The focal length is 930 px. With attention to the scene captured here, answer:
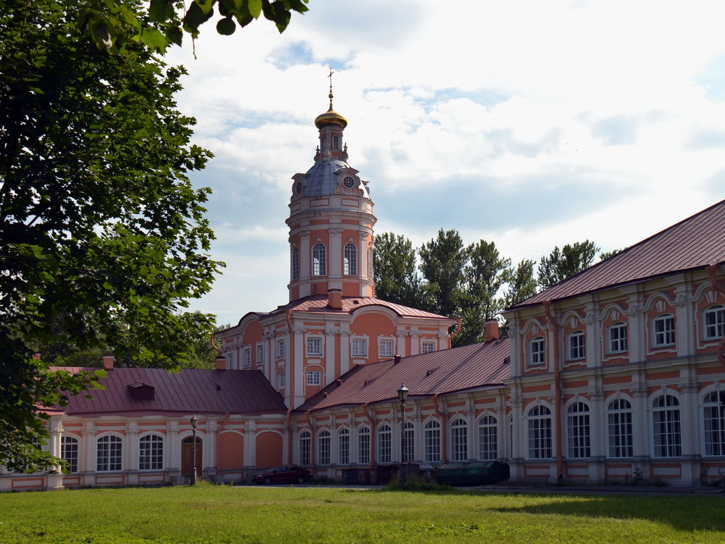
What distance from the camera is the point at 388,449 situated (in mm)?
42418

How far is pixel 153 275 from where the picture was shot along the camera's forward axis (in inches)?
596

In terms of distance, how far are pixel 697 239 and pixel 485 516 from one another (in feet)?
50.0

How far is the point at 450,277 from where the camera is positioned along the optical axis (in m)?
74.1

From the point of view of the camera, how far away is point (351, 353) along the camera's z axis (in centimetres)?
5172

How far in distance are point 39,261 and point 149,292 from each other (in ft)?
6.80

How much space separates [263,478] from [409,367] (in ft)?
29.3

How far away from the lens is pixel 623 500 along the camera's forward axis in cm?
2093

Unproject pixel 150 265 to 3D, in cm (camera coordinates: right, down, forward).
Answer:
(-354, -11, 1549)

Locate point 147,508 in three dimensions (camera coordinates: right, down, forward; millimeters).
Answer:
(-5431, 5974, 23453)

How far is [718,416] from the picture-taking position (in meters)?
26.2

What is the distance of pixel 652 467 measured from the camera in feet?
92.0

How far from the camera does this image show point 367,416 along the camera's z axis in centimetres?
4397

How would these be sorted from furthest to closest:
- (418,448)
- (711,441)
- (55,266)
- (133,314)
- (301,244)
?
(301,244), (418,448), (711,441), (133,314), (55,266)

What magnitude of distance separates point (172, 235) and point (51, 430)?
30.6 metres

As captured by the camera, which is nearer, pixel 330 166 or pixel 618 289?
pixel 618 289

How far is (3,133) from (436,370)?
3000cm

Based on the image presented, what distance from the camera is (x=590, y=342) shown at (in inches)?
1207

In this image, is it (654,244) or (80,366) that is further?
(80,366)

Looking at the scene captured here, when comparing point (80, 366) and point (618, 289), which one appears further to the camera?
point (80, 366)

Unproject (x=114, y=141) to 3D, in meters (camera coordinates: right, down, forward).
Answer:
(-4.11, -2.17, 15.37)

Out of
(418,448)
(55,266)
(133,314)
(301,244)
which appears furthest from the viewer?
(301,244)

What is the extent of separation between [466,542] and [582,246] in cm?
5496
